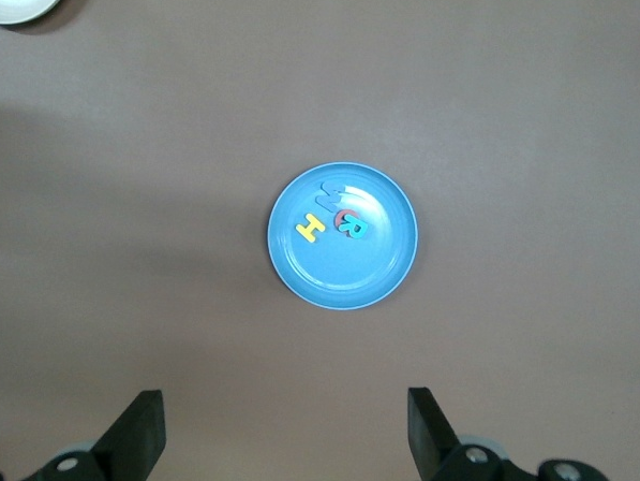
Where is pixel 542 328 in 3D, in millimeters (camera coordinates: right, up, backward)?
(313, -123, -583)

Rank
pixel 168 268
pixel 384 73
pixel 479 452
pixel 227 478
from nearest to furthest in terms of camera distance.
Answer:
pixel 479 452 → pixel 384 73 → pixel 168 268 → pixel 227 478

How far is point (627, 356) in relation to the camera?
0.585m

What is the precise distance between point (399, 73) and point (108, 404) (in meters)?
0.635

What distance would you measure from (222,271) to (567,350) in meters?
0.501

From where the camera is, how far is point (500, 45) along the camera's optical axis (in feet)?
1.745

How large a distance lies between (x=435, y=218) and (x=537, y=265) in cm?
15.6

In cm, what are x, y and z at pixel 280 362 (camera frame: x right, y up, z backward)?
(-5.8, -17.7, -60.2)

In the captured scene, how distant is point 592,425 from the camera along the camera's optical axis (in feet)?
1.974

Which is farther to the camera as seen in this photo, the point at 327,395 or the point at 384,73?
the point at 327,395

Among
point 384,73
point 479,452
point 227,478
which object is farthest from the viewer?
point 227,478

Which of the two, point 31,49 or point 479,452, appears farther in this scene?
point 31,49

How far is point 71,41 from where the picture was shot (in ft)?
1.788

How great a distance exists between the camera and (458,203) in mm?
561

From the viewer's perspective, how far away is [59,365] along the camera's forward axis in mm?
614

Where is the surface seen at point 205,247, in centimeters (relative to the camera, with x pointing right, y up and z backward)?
(-16.1, -1.0, -58.1)

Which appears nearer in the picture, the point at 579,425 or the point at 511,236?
the point at 511,236

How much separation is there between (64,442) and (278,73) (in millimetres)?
640

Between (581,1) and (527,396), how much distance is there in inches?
20.92

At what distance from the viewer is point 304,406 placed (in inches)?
24.07

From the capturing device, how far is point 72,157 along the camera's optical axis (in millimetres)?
567

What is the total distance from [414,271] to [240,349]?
27.3cm

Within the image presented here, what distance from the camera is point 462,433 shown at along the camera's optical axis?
0.610 m
